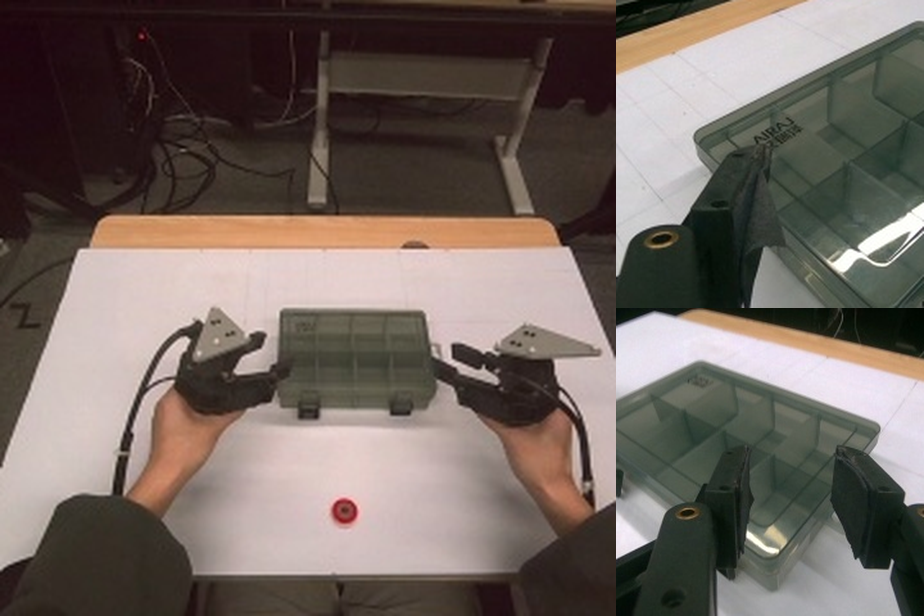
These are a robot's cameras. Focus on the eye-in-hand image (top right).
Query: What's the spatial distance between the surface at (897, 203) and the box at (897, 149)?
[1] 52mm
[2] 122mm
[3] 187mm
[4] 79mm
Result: 1
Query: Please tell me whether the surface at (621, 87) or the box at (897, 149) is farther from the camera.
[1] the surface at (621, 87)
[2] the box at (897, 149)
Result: 1
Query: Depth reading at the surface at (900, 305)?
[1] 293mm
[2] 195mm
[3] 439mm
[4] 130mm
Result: 4
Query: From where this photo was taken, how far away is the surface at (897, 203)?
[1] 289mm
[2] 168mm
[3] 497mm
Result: 2
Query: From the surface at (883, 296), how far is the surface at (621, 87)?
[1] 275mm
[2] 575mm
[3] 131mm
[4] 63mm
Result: 1
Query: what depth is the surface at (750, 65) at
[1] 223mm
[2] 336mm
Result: 2
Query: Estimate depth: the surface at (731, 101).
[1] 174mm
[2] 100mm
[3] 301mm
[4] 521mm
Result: 3
